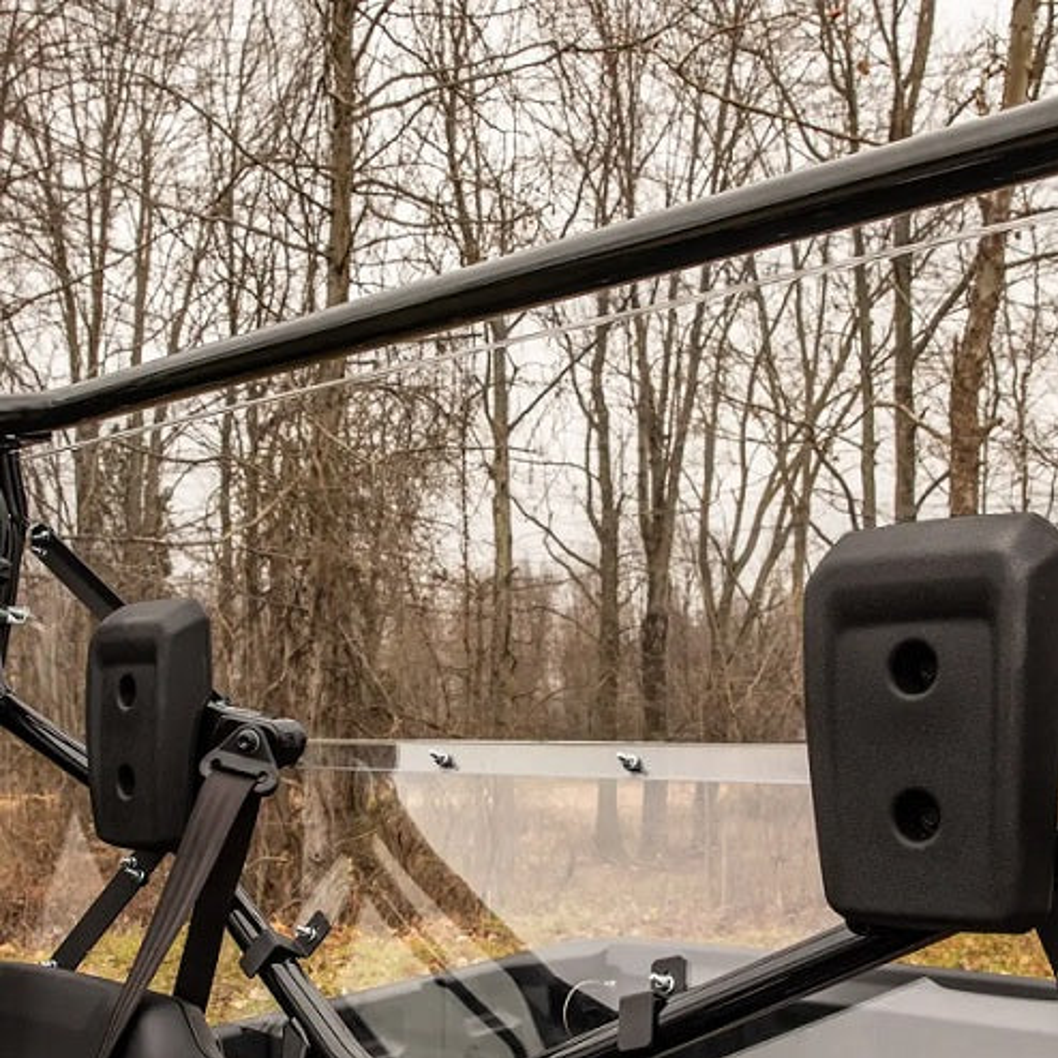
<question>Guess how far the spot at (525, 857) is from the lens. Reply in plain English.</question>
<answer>2.12m from the camera.</answer>
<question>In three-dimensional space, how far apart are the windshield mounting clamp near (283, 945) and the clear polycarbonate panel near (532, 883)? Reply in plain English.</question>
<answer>0.22m</answer>
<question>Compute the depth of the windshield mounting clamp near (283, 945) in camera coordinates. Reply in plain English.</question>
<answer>2.08m from the camera.</answer>
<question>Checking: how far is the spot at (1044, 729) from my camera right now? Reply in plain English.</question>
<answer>I'd estimate 1.33m.</answer>
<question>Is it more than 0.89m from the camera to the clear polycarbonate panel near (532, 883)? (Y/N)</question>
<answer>Y</answer>
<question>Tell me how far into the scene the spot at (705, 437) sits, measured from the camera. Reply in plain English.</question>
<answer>Somewhere near 2.95m.</answer>
